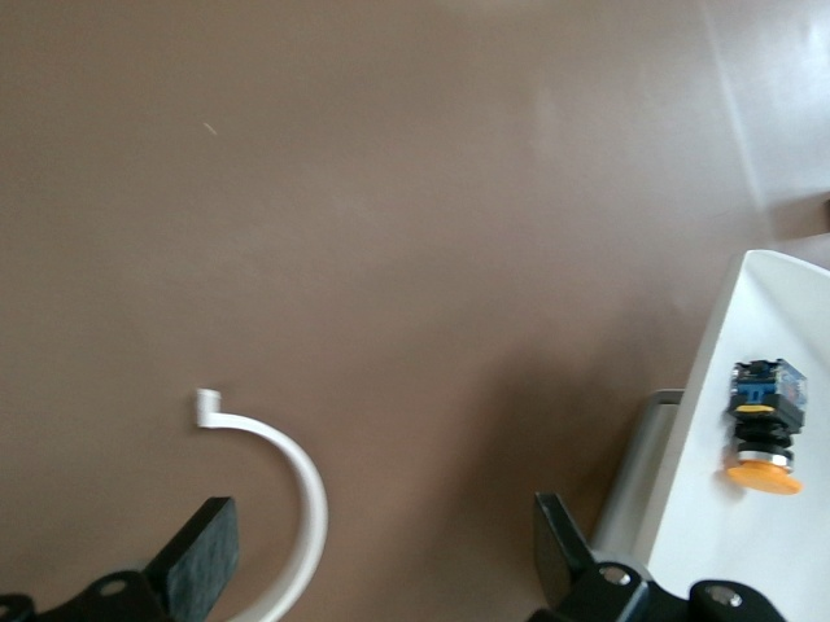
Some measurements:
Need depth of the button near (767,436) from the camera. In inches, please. 13.5 in from the camera.
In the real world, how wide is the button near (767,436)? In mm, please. About 51 mm across.
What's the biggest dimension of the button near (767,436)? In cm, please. 9.2 cm or so.
